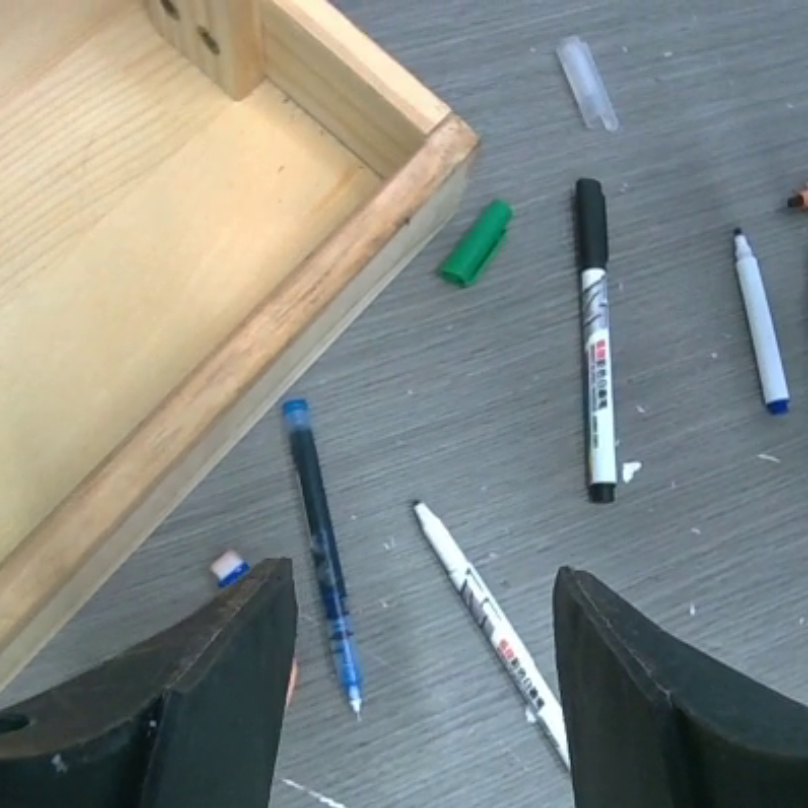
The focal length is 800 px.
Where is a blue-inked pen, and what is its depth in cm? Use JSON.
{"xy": [321, 551], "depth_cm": 30.0}
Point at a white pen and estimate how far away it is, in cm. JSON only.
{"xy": [492, 636], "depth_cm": 30.5}
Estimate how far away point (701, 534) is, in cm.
33.5
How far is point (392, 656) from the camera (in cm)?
30.5
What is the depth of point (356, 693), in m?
0.29
